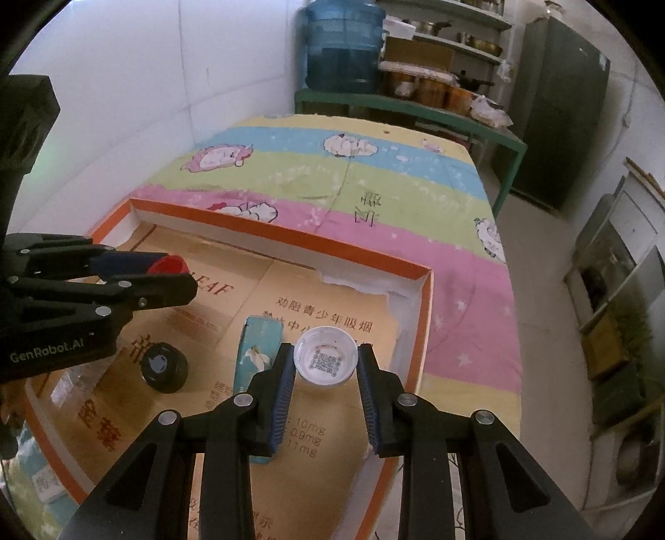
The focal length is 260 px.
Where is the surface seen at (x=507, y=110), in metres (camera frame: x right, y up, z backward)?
(1.286, 1.250, -1.171)

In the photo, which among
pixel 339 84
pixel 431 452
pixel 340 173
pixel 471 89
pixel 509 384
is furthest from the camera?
pixel 471 89

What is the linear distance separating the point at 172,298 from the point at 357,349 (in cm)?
10.1

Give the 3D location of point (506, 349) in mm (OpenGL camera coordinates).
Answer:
(132, -48, -152)

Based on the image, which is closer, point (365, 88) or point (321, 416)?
point (321, 416)

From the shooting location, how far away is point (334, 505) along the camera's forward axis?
3.65 inches

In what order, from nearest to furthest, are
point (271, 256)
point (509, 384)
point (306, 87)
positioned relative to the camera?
point (509, 384), point (271, 256), point (306, 87)

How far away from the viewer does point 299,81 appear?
0.69 meters

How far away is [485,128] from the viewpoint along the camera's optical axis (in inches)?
23.23

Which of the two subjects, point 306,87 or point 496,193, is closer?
point 306,87

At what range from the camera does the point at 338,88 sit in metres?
0.68

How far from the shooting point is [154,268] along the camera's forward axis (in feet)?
0.46

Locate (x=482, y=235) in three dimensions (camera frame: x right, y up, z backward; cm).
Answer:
(16.5, 5.3, -23.4)

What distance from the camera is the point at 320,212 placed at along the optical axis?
0.24 meters

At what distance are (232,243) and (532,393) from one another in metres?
0.95

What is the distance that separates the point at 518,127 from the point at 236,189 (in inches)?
74.48

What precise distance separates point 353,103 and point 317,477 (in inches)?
35.58

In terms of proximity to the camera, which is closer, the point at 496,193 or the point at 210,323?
the point at 210,323

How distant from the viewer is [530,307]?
2.690ft

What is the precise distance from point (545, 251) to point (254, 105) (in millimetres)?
1547

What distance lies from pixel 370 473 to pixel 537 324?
3.476 feet

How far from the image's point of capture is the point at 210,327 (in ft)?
0.50

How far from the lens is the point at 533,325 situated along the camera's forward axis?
0.77 m
